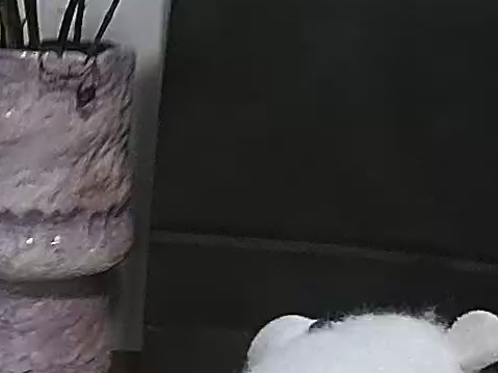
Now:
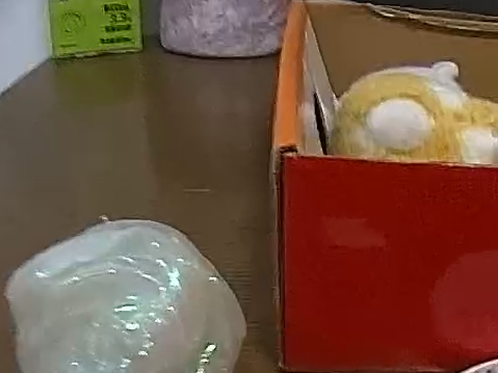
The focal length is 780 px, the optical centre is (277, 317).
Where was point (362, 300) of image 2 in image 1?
out of view
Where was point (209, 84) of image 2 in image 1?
out of view
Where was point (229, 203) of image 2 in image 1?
out of view
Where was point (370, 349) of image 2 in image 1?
out of view
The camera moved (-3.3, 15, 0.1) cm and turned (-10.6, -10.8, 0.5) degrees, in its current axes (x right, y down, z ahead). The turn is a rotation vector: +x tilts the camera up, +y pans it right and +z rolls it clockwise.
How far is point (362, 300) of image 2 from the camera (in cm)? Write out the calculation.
Match in image 1: out of view, so can't triangulate
Depth ~ 21.7 cm
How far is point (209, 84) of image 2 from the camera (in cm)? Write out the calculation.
Match in image 1: out of view, so can't triangulate
Depth ~ 49.9 cm
